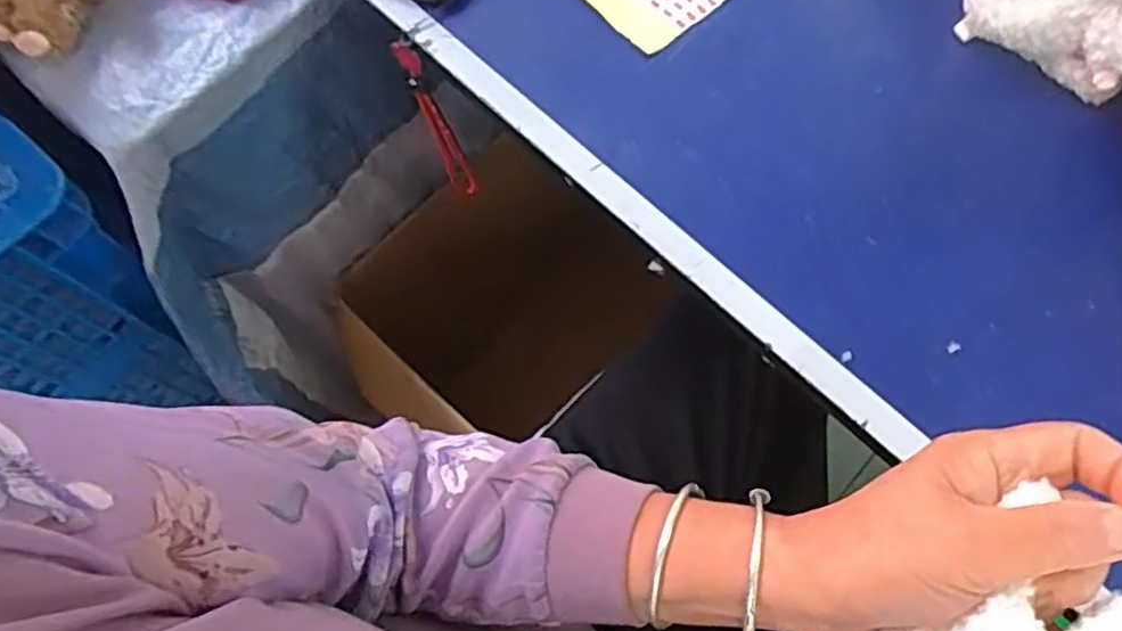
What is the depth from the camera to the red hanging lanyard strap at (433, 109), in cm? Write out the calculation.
Opposite edges: (400, 40), (470, 195)
Actual size across the view ≈ 12.7 cm
Apparent size = sqrt((470 - 400)^2 + (195 - 40)^2) = 170 px
Focal length ≈ 760 px
Depth = focal length * actual size / apparent size = 760 * 12.7 / 170 = 56.8 cm
